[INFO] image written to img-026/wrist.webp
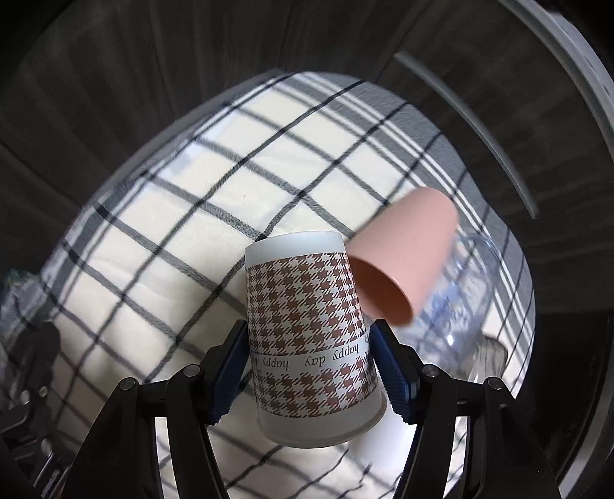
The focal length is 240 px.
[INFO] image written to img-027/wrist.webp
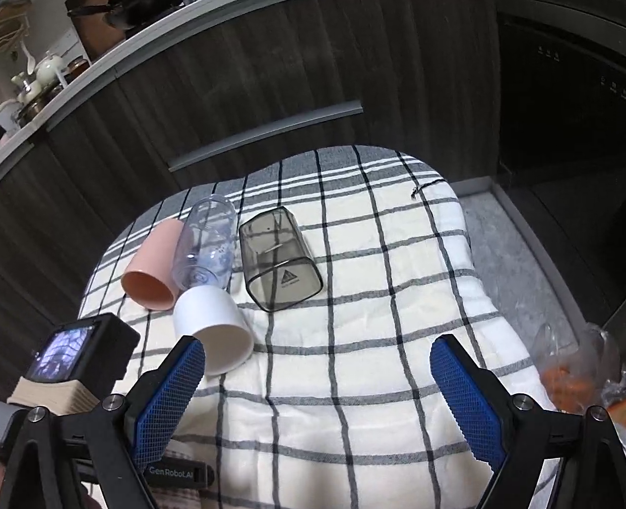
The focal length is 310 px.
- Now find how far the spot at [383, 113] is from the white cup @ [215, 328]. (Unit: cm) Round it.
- about 73 cm
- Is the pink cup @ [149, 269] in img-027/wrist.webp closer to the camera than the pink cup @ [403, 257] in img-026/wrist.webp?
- no
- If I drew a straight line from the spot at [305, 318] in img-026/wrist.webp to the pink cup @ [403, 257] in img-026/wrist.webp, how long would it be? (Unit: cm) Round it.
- about 8 cm
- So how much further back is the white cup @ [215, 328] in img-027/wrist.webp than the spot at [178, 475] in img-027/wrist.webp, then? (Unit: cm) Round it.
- about 11 cm
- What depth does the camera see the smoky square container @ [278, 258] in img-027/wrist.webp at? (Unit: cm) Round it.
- about 31 cm
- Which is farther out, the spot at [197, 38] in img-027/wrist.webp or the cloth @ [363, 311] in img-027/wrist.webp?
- the spot at [197, 38] in img-027/wrist.webp
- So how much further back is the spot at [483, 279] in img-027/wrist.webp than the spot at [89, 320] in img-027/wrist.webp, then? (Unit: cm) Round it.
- about 61 cm
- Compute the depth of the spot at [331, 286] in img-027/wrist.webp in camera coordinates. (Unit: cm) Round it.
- about 30 cm
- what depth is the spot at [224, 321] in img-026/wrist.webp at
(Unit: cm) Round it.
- about 17 cm
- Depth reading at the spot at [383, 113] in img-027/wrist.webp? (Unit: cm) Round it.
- about 75 cm
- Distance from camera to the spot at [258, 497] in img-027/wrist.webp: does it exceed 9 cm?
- yes
